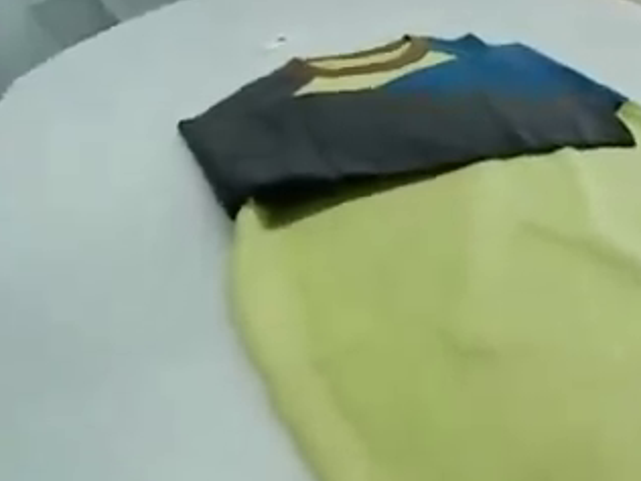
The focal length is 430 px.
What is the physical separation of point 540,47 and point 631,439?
43.2cm

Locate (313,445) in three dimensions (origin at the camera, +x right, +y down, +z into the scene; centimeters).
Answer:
(-0.5, 7.2, 14.1)

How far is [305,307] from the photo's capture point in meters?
0.184

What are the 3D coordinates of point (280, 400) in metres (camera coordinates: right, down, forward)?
(-0.017, 0.060, 0.156)

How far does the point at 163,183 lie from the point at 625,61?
508 millimetres

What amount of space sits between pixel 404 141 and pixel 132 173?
0.631 ft

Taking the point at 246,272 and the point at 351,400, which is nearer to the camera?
the point at 351,400

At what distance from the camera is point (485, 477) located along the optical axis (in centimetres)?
12.2

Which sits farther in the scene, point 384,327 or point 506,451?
point 384,327

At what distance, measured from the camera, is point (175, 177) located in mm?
279

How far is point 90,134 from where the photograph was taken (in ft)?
1.221

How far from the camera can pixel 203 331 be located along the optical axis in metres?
0.185

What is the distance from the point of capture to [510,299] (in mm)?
173

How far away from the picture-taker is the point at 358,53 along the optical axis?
392mm

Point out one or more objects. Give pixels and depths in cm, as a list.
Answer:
- white round bench (59, 358): 19.0 cm
- yellow collar (366, 59): 37.4 cm

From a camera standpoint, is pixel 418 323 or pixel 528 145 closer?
pixel 418 323

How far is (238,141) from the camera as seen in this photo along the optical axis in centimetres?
28.3

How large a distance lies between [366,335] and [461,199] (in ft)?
0.319
